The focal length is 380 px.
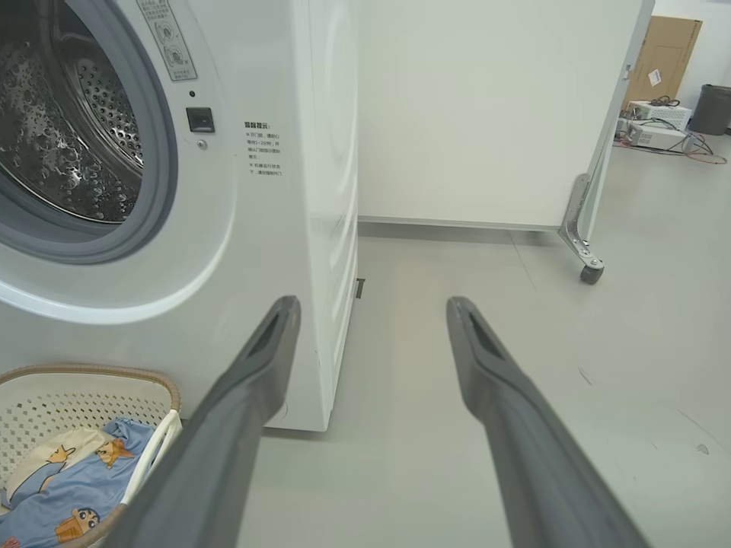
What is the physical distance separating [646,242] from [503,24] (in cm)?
81.8

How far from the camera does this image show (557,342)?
2.541 ft

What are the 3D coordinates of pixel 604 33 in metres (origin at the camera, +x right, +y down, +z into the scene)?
(0.523, -0.526, 0.835)

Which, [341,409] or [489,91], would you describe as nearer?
[341,409]

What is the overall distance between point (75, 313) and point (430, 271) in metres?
0.80

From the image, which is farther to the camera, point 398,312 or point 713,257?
point 713,257

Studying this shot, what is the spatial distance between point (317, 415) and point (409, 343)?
29.9 centimetres

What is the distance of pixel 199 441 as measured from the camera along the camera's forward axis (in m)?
0.06

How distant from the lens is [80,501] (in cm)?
43.4

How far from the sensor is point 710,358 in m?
0.73

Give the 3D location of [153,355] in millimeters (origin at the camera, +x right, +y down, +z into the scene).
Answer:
(-280, 107, 473)

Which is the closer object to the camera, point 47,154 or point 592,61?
point 47,154

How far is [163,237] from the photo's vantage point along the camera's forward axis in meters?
0.41

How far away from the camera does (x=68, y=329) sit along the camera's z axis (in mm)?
458

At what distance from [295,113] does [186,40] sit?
10.2 cm

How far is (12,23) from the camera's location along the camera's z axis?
0.42 meters

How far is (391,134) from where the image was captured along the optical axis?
3.224 feet
